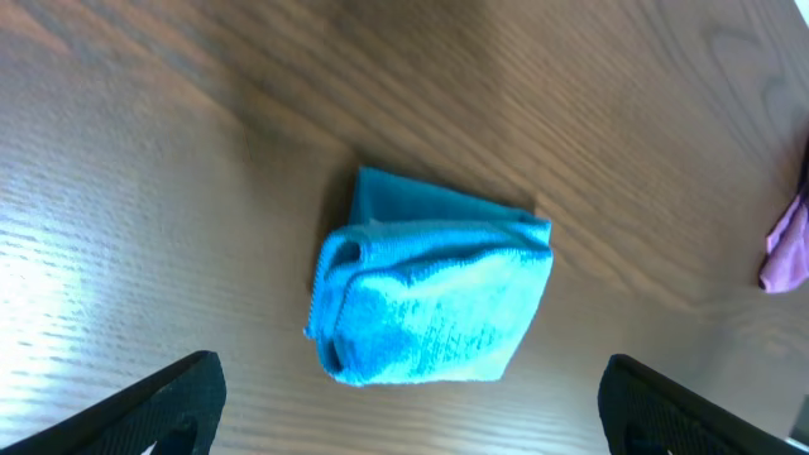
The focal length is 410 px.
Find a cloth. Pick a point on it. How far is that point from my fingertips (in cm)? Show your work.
Where the fingertips would meet: at (403, 373), depth ≈ 9.5 cm
Cloth: at (434, 271), depth ≈ 21.0 cm
Forward = object depth − fingertip depth = 21.0 − 9.5 = 11.5 cm
Right of the fingertips ≈ 1.4 cm
Down from the fingertips ≈ -1.2 cm
Straight-line distance = √(forward² + right² + down²) = √(11.5² + 1.4² + (-1.2)²) = 11.6 cm
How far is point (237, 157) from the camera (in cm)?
20.8
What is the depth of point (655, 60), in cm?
34.5
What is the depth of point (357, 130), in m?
0.235
